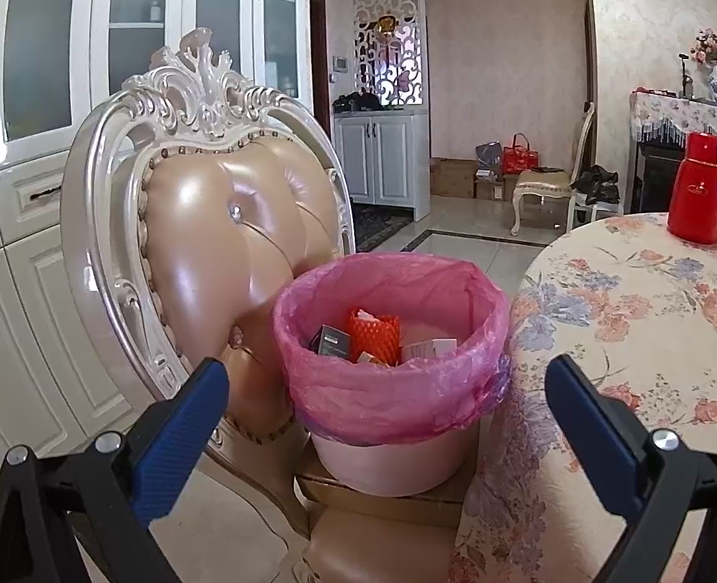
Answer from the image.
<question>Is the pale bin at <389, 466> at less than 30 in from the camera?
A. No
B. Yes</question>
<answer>B</answer>
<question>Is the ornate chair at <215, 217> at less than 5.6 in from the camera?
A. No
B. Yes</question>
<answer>A</answer>
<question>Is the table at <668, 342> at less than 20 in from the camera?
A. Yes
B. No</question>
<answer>A</answer>
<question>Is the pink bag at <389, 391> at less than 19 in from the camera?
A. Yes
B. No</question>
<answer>A</answer>
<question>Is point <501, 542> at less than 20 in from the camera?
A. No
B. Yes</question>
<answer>B</answer>
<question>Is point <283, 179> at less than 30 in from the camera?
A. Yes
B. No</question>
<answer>A</answer>
